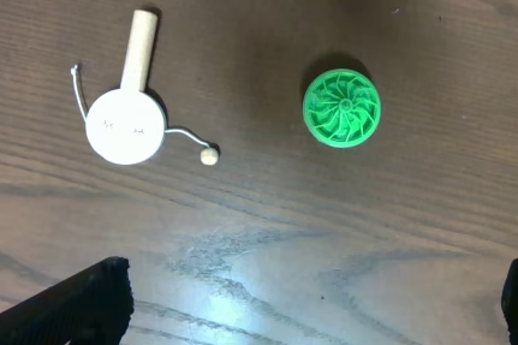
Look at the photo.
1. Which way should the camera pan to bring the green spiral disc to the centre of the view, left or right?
Right
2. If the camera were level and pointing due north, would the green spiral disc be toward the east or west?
East
